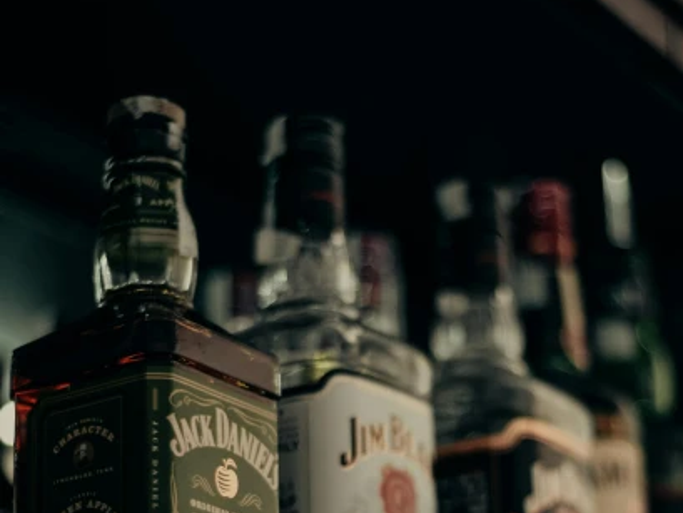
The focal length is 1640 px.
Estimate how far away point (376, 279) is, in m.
1.051
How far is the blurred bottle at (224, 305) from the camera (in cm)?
112.9
